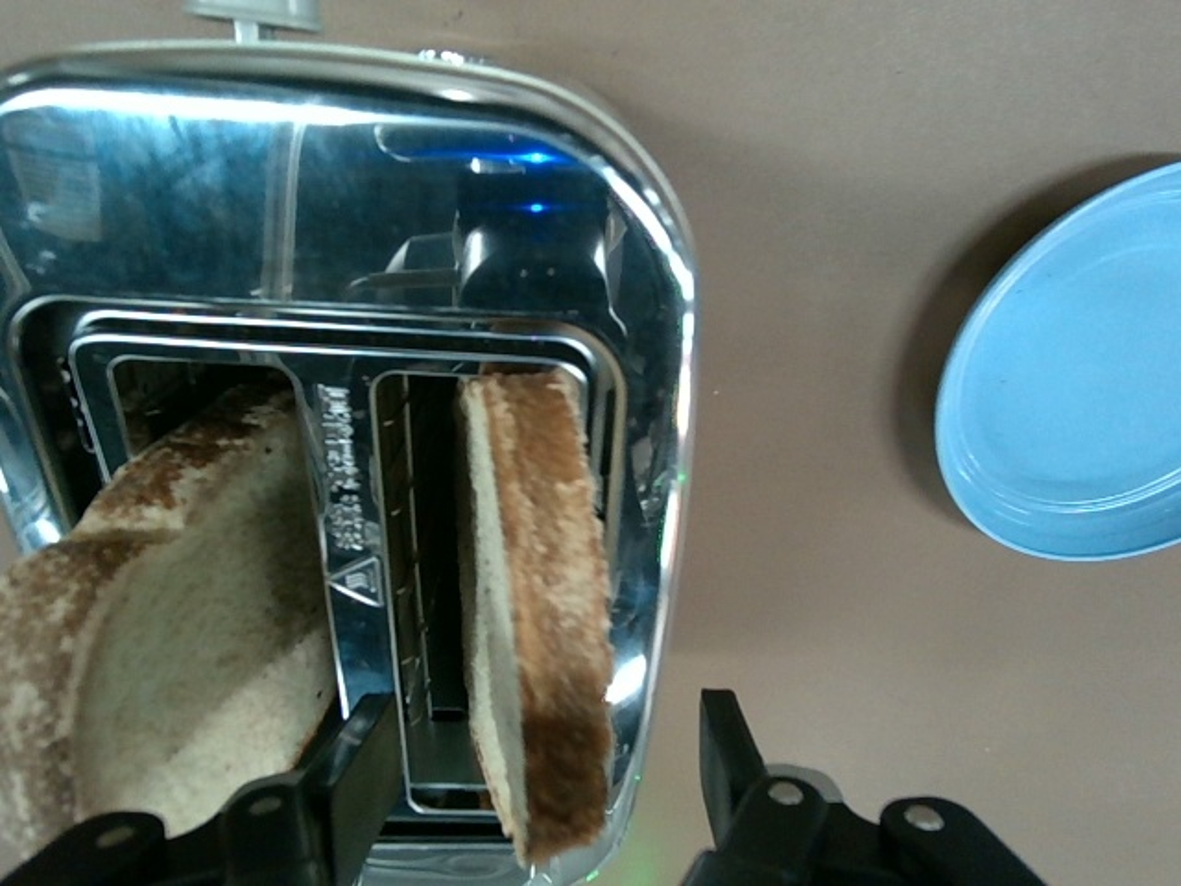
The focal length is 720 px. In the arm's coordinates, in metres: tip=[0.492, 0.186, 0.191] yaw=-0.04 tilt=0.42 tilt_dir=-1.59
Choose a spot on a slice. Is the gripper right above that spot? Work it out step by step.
Slice: pixel (539, 589)
Where the gripper would land: (567, 376)
Error right in the image ≈ 0.002 m
Error up in the image ≈ 0.057 m, after correcting for the viewing angle (in raw pixels, the point is below the landing spot)
Image right, in the arm's axes = (cos(yaw), sin(yaw)) = (cos(-0.04), sin(-0.04)) = (0.999, -0.040)
Image up, in the arm's axes = (-sin(yaw), cos(yaw)) = (0.040, 0.999)
Move = error right × image right + error up × image up = 0.002 × (0.999, -0.040) + 0.057 × (0.040, 0.999) = (0.004, 0.057) m
Goal = tip + move = (0.492, 0.186) + (0.004, 0.057) = (0.496, 0.243) m
Distance to move = √(0.004² + 0.057²) = 0.057 m
Lined up (within 0.02 m)? 0.057 ≥ 0.02, so no
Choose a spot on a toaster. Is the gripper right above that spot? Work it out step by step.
Toaster: pixel (371, 229)
Where the gripper would land: (567, 376)
Error right in the image ≈ -0.028 m
Error up in the image ≈ 0.107 m
Image right, in the arm's axes = (cos(yaw), sin(yaw)) = (cos(-0.04), sin(-0.04)) = (0.999, -0.040)
Image up, in the arm's axes = (-sin(yaw), cos(yaw)) = (0.040, 0.999)
Move = error right × image right + error up × image up = -0.028 × (0.999, -0.040) + 0.107 × (0.040, 0.999) = (-0.024, 0.108) m
Goal = tip + move = (0.492, 0.186) + (-0.024, 0.108) = (0.468, 0.294) m
Distance to move = √((-0.024)² + 0.108²) = 0.111 m
Lined up (within 0.02 m)? 0.111 ≥ 0.02, so no
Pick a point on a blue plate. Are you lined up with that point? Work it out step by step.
Blue plate: pixel (1060, 395)
Where the gripper would land: (567, 376)
Error right in the image ≈ 0.239 m
Error up in the image ≈ -0.015 m
Image right, in the arm's axes = (cos(yaw), sin(yaw)) = (cos(-0.04), sin(-0.04)) = (0.999, -0.040)
Image up, in the arm's axes = (-sin(yaw), cos(yaw)) = (0.040, 0.999)
Move = error right × image right + error up × image up = 0.239 × (0.999, -0.040) + (-0.015) × (0.040, 0.999) = (0.238, -0.025) m
Goal = tip + move = (0.492, 0.186) + (0.238, -0.025) = (0.730, 0.161) m
Distance to move = √(0.238² + (-0.025)²) = 0.239 m
Lined up (within 0.02 m)? 0.239 ≥ 0.02, so no
